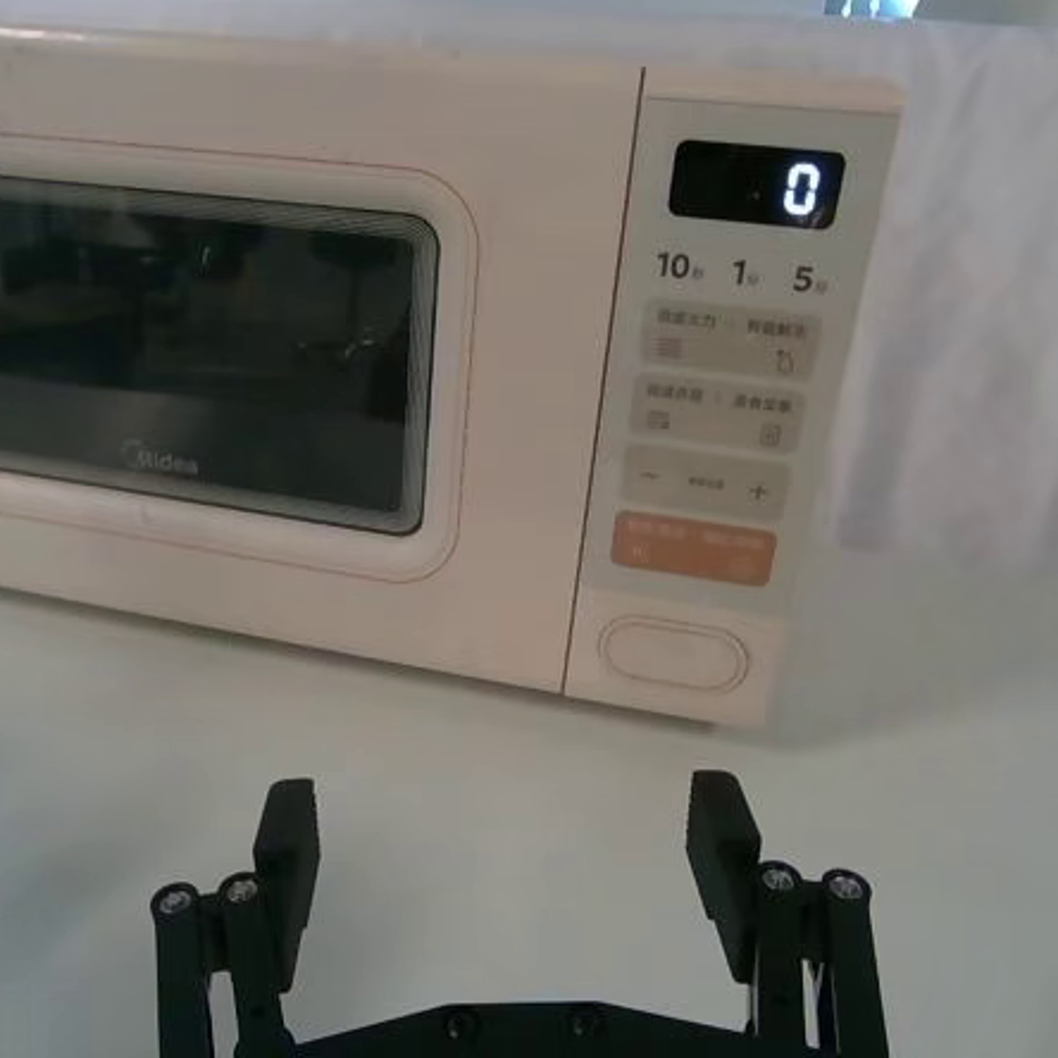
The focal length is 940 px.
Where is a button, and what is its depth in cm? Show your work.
Pixel: (675, 654)
Edges: (598, 643), (747, 666)
Size in pixels = sqrt((747 - 598)**2 + (666 - 643)**2) = 151 px
Real size ~ 5.8 cm
Distance = focal length * real size / size in pixels = 940 * 5.8 / 151 = 36.1 cm
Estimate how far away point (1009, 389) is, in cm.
59.8
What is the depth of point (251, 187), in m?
0.339
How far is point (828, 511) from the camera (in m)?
0.652
